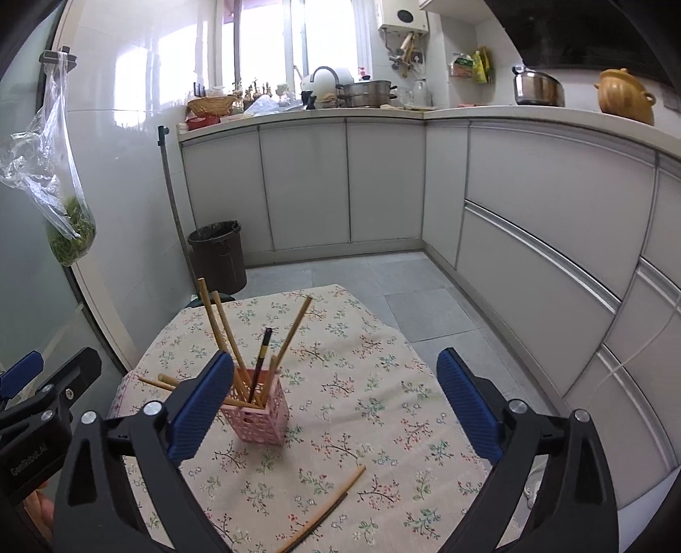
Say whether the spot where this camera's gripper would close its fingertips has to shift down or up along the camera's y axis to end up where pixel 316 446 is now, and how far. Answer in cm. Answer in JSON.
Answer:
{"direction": "down", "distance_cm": 20.4}

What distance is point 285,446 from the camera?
0.328m

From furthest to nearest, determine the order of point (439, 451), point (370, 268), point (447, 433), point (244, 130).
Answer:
point (370, 268), point (244, 130), point (447, 433), point (439, 451)

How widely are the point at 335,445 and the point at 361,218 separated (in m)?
1.162

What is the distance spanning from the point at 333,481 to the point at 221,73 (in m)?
2.227

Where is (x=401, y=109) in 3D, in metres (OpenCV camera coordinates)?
(0.330, -0.877, 1.094)

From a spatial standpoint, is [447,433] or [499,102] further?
[499,102]

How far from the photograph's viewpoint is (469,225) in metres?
0.933

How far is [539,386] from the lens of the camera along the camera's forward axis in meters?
0.611

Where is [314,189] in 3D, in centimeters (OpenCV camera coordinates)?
(-10.4, -44.8, 122.4)

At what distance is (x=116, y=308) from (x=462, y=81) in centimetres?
202.9

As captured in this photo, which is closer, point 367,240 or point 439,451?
point 439,451

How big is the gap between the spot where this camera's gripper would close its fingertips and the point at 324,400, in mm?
316

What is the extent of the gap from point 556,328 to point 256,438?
2.468ft

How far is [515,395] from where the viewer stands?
0.609 metres

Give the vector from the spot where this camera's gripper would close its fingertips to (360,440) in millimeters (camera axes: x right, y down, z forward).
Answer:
(35, 197, 204)

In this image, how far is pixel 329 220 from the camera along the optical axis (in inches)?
51.89

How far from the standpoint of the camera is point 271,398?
0.301 m

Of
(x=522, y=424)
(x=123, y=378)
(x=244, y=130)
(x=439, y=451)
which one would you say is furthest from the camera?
(x=244, y=130)

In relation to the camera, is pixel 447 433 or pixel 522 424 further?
pixel 447 433

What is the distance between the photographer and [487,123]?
0.666m

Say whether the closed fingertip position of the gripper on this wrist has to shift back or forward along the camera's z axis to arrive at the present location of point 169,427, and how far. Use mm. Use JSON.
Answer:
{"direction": "back", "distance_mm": 70}

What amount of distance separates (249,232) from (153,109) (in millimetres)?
801

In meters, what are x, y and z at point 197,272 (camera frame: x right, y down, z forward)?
(-0.694, -0.044, 1.181)

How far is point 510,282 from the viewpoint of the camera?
723mm

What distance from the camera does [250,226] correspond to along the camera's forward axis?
4.176 ft

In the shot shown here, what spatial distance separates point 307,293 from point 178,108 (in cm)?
117.2
